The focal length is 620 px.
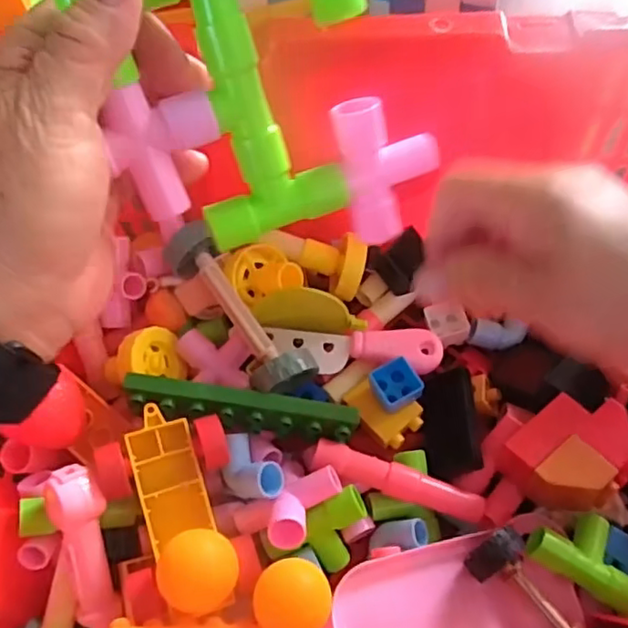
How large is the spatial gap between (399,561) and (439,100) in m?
0.247

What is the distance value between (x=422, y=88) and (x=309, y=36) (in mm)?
68

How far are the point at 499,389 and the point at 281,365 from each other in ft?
0.446

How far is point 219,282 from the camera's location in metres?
0.366

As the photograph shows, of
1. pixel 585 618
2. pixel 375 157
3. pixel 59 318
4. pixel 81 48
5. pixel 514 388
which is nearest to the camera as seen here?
pixel 81 48

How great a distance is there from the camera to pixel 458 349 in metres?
0.399

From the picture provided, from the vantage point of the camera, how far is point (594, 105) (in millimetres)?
344

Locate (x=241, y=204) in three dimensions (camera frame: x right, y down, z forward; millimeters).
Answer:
(-28, -43, 247)

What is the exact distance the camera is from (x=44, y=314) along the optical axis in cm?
20.7

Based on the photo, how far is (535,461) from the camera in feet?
1.028

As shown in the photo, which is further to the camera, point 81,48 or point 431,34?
point 431,34

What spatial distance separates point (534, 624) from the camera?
0.310 meters

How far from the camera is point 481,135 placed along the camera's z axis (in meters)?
0.360

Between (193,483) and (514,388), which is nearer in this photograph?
(193,483)

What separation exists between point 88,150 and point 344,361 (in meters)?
0.212

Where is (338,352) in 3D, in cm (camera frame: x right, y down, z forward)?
(1.5, 2.4, 37.8)

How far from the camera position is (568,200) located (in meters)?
0.207

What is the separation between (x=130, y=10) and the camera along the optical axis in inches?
7.78

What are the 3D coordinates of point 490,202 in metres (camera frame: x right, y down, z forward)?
(0.065, -0.040, 0.227)

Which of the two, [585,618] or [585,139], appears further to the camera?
[585,139]

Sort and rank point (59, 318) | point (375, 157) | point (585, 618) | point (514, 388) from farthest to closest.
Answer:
point (514, 388) > point (585, 618) > point (375, 157) > point (59, 318)

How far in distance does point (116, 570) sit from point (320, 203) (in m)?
0.216

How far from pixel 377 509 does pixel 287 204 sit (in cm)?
18.9
